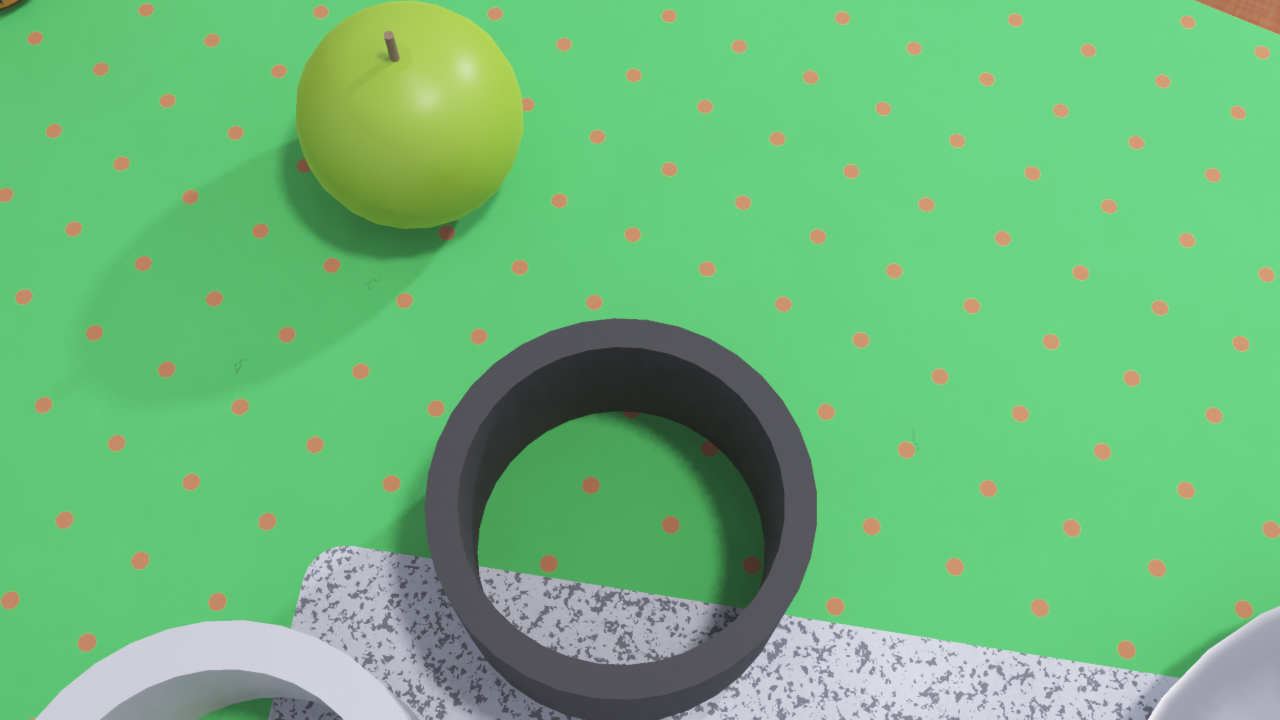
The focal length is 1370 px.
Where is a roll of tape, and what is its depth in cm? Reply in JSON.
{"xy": [622, 383], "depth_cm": 35.5}
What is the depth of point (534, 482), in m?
0.37
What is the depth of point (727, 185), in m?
0.40
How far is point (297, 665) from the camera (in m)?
0.30
